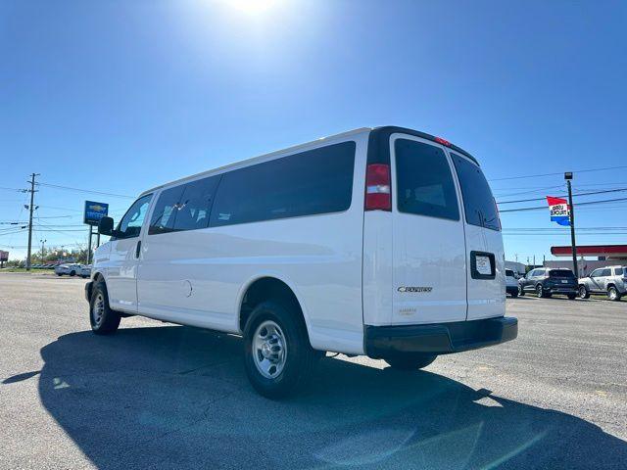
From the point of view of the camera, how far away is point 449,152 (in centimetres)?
448

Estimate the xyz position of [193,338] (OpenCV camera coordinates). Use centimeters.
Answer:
(-199, 171, 755)

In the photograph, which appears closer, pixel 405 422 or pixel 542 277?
pixel 405 422

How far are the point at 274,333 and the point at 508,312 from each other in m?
11.3

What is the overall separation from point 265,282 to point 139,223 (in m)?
3.31

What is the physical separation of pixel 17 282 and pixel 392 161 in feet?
103

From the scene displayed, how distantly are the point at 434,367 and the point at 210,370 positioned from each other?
9.03ft

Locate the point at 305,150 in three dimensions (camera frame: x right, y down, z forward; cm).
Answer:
(-8, -82, 443)

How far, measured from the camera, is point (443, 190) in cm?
424

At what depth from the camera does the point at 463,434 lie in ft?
11.3

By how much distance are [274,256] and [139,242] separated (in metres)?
3.32

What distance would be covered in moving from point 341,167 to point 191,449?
2491mm

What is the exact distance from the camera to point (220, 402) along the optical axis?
414 centimetres

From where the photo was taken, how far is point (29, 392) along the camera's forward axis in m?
4.39

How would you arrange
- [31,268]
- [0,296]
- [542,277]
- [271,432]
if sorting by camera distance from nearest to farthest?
[271,432] → [0,296] → [542,277] → [31,268]

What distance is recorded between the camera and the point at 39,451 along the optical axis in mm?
3068

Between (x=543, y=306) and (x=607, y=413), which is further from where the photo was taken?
(x=543, y=306)

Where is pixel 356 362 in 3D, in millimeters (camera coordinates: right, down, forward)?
(558, 1674, 5957)

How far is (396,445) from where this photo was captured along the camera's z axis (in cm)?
324

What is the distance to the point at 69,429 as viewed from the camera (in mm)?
3469

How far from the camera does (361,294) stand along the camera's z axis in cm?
353

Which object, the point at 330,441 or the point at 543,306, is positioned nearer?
the point at 330,441

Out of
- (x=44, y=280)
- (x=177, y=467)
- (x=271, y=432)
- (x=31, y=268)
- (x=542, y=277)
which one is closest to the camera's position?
(x=177, y=467)
